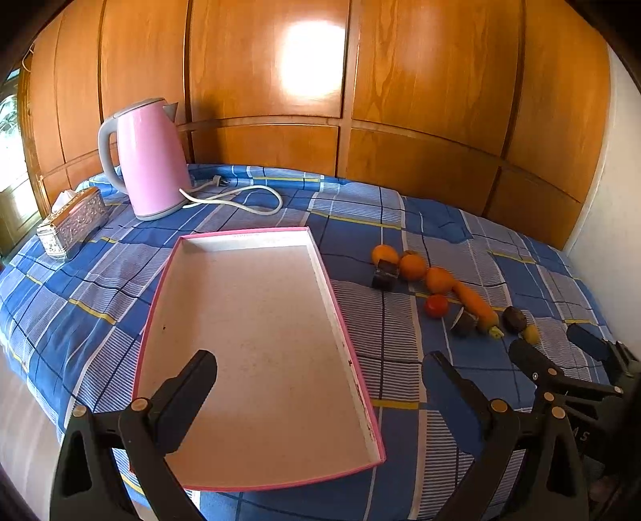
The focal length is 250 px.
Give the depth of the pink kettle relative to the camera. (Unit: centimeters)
34.2 centimeters.
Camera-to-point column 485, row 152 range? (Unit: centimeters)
41.6 centimeters.
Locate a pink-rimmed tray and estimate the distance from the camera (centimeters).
column 257, row 353, 22.0 centimeters
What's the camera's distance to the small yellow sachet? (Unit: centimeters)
No small yellow sachet in this image.
